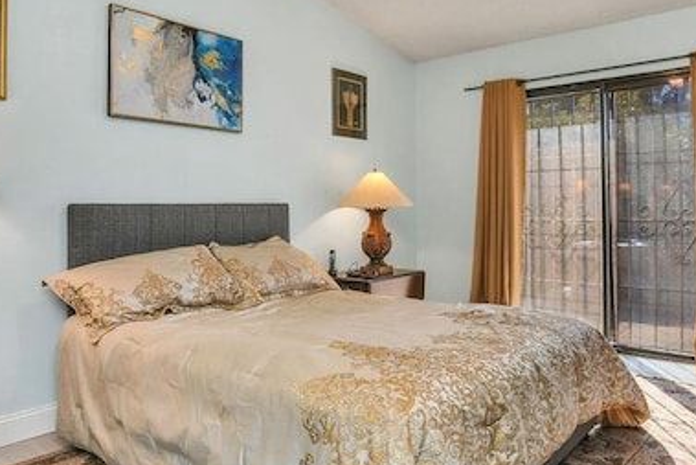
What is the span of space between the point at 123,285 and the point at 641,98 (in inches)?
157

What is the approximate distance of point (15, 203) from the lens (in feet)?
9.62

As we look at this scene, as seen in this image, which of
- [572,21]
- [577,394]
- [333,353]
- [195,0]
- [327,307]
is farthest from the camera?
[572,21]

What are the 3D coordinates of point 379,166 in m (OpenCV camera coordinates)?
(0.29, -0.62, 5.30)

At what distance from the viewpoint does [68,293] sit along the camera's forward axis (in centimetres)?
286

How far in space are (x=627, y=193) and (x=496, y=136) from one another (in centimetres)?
115

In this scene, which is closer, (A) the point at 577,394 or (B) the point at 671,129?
(A) the point at 577,394

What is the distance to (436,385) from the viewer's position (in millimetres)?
1869

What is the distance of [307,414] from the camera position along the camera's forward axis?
185 centimetres

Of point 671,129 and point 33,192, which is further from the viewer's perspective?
point 671,129

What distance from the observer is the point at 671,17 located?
423 cm

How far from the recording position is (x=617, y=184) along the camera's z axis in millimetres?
4580

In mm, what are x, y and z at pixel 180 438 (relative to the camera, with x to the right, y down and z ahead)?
(-649, 791, 2259)

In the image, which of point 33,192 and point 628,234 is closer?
point 33,192

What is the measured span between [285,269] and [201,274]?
0.61 meters

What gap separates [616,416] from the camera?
3.16 meters

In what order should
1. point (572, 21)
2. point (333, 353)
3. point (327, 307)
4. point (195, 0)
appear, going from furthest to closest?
point (572, 21), point (195, 0), point (327, 307), point (333, 353)

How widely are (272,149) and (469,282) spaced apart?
90.5 inches

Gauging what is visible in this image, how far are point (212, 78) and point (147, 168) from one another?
77 cm

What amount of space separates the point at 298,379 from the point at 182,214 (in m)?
1.96

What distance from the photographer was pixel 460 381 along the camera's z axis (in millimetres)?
1943

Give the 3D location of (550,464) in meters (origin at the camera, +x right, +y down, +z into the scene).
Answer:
(0.87, 0.99, 2.54)

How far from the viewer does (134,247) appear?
11.0 feet
